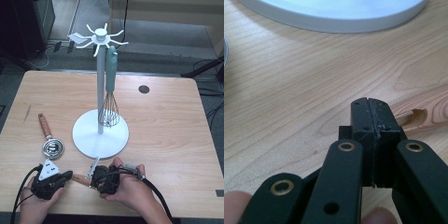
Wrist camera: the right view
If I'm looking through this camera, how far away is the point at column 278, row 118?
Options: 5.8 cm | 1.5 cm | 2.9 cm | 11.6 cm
11.6 cm
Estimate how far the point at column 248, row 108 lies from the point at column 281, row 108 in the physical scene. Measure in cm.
1.8 cm
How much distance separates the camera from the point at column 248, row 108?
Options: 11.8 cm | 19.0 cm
11.8 cm
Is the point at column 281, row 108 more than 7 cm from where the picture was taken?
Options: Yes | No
Yes
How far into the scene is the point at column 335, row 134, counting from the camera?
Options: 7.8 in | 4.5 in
4.5 in
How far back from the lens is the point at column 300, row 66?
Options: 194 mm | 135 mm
135 mm
